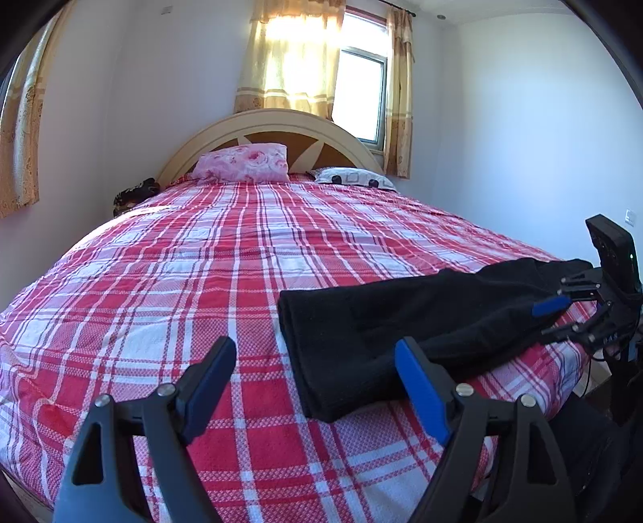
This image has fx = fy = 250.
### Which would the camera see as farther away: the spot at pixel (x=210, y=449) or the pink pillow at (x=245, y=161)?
The pink pillow at (x=245, y=161) is the farther one.

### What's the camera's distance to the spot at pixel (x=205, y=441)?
It's roughly 0.12 metres from the lens.

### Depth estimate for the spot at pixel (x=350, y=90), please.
Looks like 1.63 metres.

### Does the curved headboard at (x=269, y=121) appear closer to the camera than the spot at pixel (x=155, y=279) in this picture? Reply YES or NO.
NO

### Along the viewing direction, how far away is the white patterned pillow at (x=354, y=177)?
Roughly 1.54 metres from the viewpoint.

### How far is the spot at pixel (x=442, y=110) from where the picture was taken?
1.83 metres, roughly.

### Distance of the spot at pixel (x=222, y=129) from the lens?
Somewhere near 1.44 metres.

